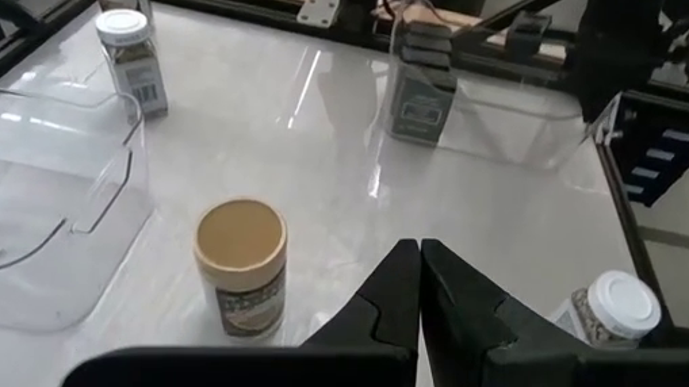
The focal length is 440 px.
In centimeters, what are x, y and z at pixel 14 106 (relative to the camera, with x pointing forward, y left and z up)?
(49.6, 35.3, 9.4)

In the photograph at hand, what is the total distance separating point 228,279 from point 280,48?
1.449 feet

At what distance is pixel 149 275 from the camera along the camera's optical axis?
38.5 centimetres

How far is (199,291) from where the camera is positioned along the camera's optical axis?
38.0 cm

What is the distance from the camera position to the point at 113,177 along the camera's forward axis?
0.348 metres

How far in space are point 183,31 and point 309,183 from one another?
1.082 ft

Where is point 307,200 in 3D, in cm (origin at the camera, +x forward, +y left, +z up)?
(45.5, 3.6, -0.8)

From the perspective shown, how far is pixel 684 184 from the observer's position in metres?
1.864

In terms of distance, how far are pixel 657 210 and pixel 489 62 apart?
157.0cm

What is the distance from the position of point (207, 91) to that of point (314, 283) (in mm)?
294

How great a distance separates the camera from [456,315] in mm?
69

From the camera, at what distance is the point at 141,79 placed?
0.467 m

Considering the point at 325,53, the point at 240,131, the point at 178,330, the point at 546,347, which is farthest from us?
the point at 325,53

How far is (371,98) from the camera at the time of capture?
578mm

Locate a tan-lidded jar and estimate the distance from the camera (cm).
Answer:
(241,267), 28.7 cm

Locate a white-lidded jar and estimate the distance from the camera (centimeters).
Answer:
[609,313], 27.4 centimeters

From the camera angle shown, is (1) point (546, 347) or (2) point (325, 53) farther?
(2) point (325, 53)

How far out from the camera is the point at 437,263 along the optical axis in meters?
0.087

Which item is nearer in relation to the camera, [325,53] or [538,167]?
[538,167]
